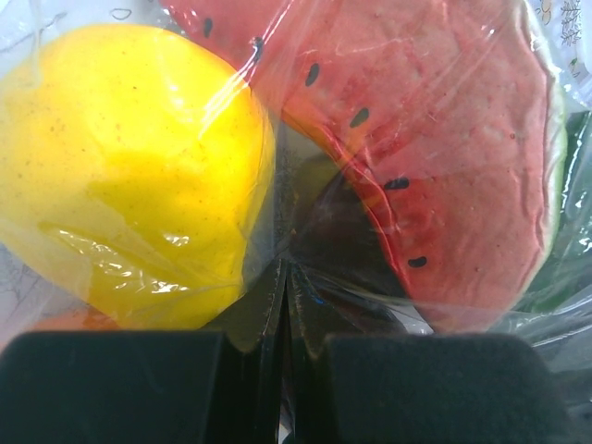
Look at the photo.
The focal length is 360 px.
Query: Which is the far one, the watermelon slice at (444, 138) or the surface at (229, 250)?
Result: The watermelon slice at (444, 138)
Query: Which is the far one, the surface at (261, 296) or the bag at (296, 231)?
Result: The bag at (296, 231)
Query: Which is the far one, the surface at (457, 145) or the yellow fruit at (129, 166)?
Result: The surface at (457, 145)
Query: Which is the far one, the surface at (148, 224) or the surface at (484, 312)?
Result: The surface at (484, 312)
